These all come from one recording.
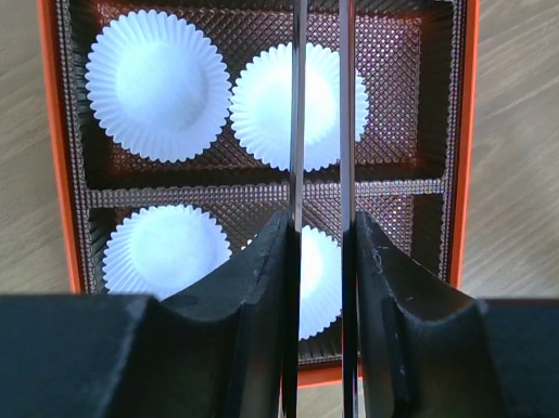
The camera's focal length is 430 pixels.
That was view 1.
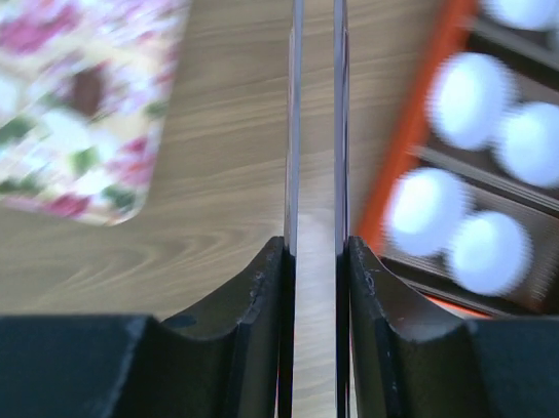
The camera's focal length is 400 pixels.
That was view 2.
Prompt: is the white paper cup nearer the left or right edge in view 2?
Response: Right

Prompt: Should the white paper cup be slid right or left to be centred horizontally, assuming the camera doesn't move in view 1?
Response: Right

